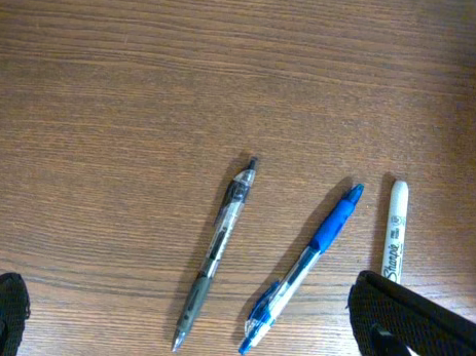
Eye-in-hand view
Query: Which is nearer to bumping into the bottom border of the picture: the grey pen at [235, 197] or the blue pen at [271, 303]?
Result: the blue pen
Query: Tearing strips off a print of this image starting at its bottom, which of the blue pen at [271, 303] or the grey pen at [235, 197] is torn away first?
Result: the blue pen
